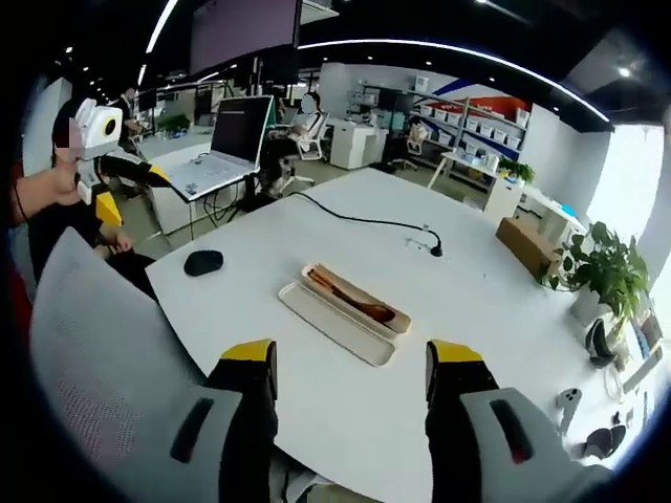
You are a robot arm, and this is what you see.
What is the distance between the camera and the spot at pixel (197, 190) (cm)?
50.4

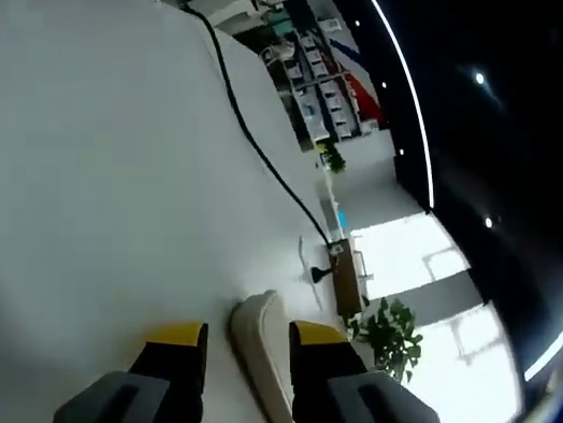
What is the distance between the camera and the white table near (74, 195) (cm)?
7.0

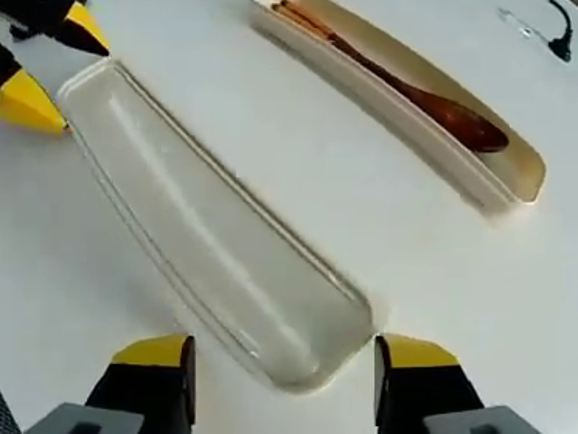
What is the distance between the camera and the spot at pixel (275, 42) (cm)?
21.8

